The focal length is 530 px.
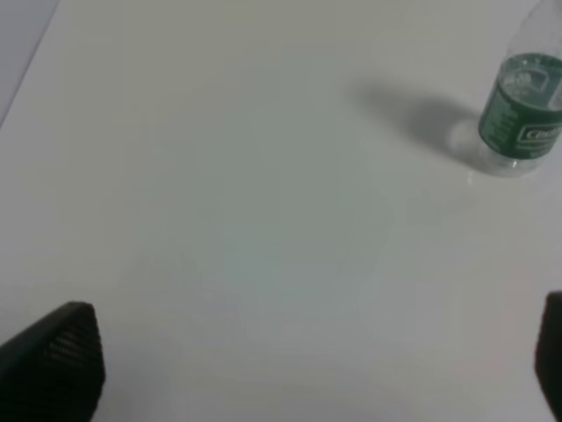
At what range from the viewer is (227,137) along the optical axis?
45.1 cm

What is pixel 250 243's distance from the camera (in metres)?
0.387

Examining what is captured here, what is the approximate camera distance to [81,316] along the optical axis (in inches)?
4.50

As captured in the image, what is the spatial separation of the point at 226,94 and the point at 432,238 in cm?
22.4

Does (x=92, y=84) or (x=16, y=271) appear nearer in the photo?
(x=16, y=271)

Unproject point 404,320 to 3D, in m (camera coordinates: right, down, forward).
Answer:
(0.078, 0.070, 0.351)

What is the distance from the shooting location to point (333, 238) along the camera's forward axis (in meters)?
0.389

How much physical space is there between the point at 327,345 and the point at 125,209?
0.184 meters

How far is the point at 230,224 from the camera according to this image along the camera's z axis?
1.301 feet

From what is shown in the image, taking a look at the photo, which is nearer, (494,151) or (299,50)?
(494,151)

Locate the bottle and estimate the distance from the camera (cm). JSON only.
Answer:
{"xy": [522, 105], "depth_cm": 34.5}

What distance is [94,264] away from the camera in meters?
0.374

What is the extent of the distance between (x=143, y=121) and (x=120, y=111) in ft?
0.084

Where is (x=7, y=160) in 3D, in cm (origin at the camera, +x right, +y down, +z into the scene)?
(-22.4, -4.3, 43.3)

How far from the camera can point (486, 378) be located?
12.92 inches

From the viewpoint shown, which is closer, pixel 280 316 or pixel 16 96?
pixel 280 316

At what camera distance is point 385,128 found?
1.495 feet

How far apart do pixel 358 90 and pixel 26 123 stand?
291 millimetres
